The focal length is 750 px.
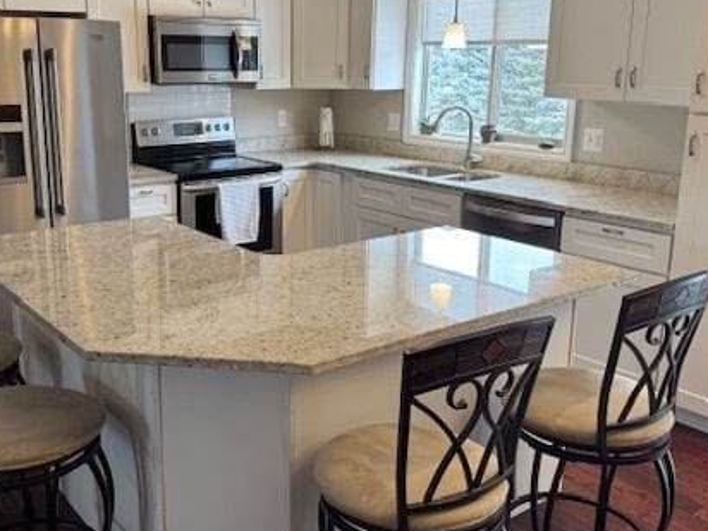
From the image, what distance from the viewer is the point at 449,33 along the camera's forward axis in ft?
13.3

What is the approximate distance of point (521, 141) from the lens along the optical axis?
4.57 metres

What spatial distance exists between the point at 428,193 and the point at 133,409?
8.11 ft

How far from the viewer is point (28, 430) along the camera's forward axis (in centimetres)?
191

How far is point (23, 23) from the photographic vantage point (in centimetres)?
358

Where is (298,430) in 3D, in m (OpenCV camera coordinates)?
(-0.15, 0.42, 1.96)

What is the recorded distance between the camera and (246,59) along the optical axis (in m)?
4.69

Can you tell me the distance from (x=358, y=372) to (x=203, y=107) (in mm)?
3419

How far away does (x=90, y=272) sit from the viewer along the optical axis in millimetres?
2270

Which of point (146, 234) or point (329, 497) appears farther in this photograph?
point (146, 234)

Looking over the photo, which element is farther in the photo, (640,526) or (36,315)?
(640,526)

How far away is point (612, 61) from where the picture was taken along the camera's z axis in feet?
11.9

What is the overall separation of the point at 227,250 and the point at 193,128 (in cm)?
259

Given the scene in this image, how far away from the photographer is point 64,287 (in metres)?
2.11

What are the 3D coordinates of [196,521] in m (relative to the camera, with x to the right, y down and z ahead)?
(-0.43, 0.69, 2.05)

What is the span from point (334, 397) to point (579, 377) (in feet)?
2.65

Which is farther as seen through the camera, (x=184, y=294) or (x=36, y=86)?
(x=36, y=86)

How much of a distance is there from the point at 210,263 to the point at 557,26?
2.34m

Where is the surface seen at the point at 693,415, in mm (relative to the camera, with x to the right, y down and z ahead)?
(1481, 651, 3492)

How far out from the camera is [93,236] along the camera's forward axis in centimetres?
273

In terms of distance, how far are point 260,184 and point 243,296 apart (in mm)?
2607

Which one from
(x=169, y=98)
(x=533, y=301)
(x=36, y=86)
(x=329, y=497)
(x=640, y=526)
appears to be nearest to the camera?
(x=329, y=497)

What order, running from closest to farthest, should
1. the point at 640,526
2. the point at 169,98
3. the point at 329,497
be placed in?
the point at 329,497
the point at 640,526
the point at 169,98
